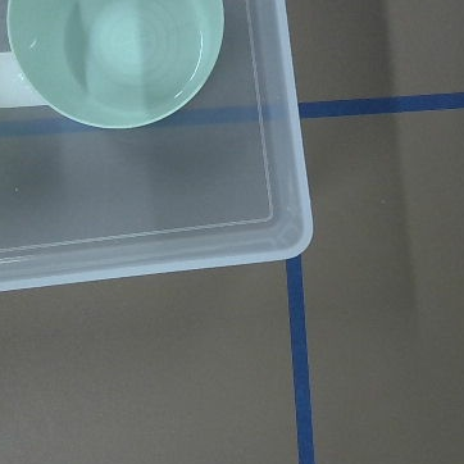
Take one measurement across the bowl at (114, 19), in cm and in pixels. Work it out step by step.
Real size ≈ 12.0 cm
Opposite edges: (7, 19), (223, 19)
Size in the image = 223 - 7 = 216 px
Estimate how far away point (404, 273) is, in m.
0.379
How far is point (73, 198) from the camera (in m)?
0.377
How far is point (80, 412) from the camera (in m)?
0.378
